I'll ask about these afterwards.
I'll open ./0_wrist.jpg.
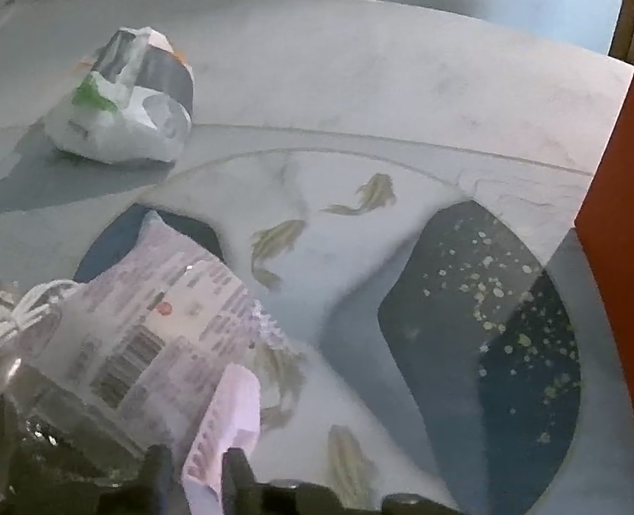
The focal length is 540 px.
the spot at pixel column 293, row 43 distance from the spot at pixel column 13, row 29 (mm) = 300
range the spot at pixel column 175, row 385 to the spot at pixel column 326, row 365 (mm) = 84
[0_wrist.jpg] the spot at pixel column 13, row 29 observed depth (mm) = 486
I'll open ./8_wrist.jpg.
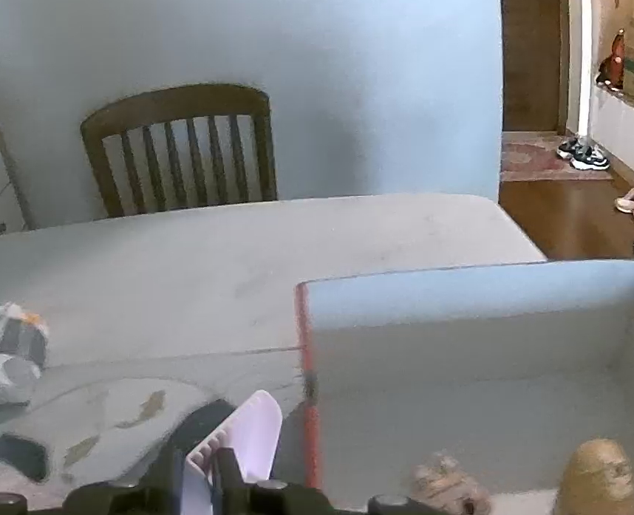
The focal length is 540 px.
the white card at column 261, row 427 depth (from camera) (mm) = 156
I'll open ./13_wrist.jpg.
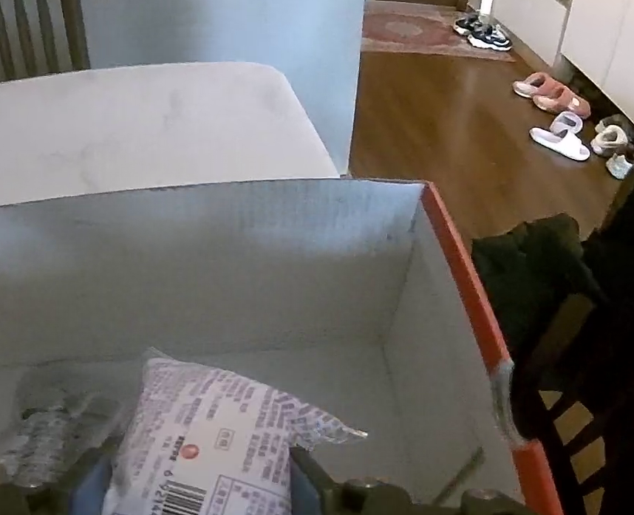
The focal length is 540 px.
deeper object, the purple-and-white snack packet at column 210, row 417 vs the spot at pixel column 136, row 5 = spot at pixel column 136, row 5
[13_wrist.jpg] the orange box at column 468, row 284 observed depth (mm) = 188
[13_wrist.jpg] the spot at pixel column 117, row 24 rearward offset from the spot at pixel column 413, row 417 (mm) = 824
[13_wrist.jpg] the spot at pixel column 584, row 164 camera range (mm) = 1893
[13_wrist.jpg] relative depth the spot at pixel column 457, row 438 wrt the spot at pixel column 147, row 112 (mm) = -252
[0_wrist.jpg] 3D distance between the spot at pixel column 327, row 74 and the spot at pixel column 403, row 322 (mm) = 243
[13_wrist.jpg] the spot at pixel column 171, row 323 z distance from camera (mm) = 258
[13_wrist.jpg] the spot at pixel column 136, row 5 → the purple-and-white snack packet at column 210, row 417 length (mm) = 1139
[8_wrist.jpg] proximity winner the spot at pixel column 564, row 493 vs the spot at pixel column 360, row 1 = spot at pixel column 564, row 493
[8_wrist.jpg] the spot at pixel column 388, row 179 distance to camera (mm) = 1428
